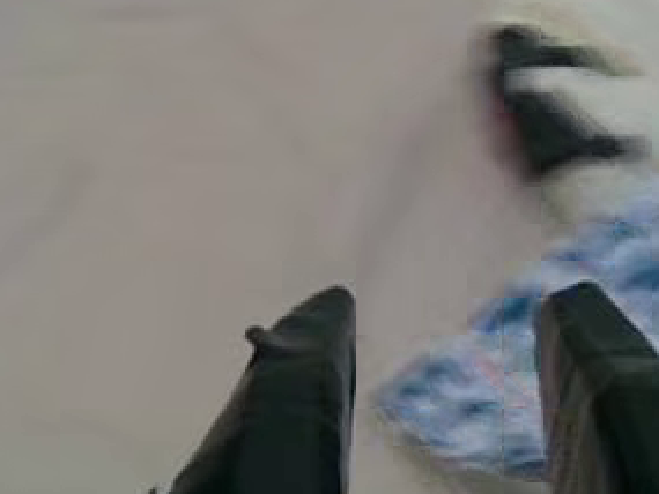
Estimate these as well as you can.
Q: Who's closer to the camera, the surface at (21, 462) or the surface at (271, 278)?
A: the surface at (21, 462)
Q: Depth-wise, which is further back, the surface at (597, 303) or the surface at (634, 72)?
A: the surface at (634, 72)
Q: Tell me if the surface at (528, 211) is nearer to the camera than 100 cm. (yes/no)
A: yes
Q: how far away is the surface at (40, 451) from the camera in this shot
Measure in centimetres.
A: 48.1 cm
